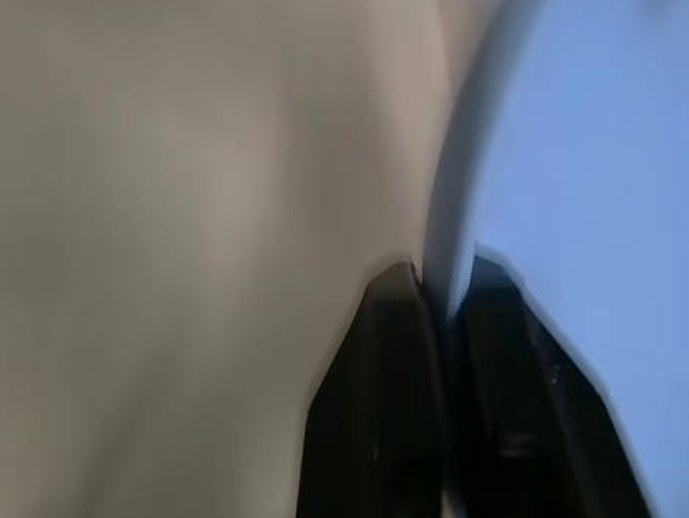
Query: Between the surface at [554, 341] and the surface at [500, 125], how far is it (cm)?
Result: 3.0cm
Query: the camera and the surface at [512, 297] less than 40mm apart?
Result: nope
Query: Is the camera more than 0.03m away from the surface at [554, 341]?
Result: yep
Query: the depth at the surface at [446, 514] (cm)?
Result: 6.6cm
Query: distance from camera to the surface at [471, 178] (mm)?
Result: 69mm
